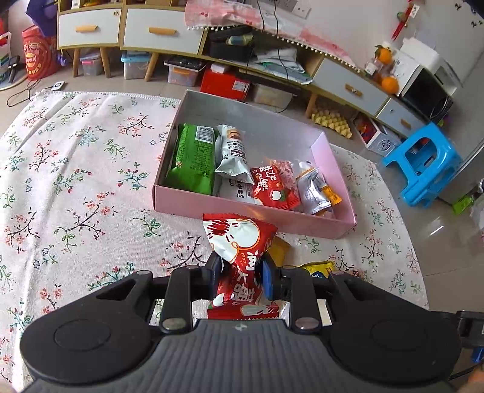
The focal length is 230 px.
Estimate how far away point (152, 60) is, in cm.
83.0
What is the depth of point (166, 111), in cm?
32.6
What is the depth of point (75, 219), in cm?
19.3
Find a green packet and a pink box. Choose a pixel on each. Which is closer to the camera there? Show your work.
Green packet: pixel (192, 172), depth: about 22.4 cm
Pink box: pixel (273, 135), depth: about 37.2 cm
Comparison: 22.4 < 37.2
Closer to the camera: green packet
